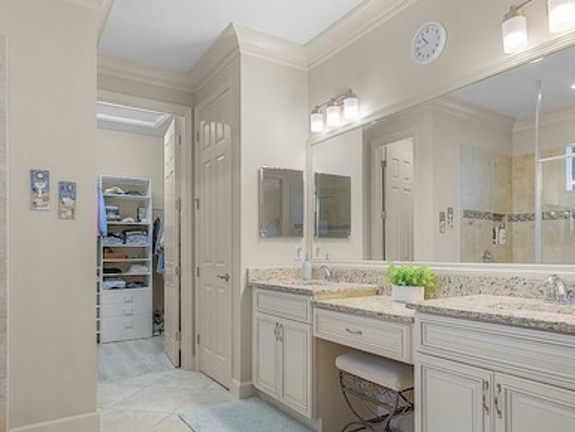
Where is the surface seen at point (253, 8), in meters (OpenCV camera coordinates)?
(-0.22, -1.37, 2.83)

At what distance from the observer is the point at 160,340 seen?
4.90 meters

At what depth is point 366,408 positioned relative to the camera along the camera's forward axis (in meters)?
2.47

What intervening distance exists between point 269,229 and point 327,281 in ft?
1.96

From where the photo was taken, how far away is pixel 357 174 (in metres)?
2.87

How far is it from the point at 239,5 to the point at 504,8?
1.63 meters

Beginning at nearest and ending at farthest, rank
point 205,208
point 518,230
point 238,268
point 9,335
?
point 518,230 → point 9,335 → point 238,268 → point 205,208

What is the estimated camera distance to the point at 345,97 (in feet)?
9.48

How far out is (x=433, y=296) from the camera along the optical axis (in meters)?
2.20

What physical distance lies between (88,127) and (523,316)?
2.54 metres

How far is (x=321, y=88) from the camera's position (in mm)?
3247

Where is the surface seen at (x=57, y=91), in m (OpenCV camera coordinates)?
(-1.35, -0.72, 2.53)

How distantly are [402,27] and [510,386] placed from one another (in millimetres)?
2133

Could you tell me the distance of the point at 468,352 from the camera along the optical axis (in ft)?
4.73

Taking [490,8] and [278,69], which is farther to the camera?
[278,69]

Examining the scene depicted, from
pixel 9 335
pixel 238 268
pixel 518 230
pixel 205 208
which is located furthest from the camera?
pixel 205 208

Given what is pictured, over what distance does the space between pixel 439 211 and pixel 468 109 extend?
1.79 feet

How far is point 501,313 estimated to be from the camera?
1.35 metres

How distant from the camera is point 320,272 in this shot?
3087 mm

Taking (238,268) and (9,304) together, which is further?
(238,268)

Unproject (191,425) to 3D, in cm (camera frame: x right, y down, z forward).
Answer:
(-60, 132, 252)

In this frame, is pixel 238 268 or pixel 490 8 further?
pixel 238 268

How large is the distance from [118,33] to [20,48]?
872mm
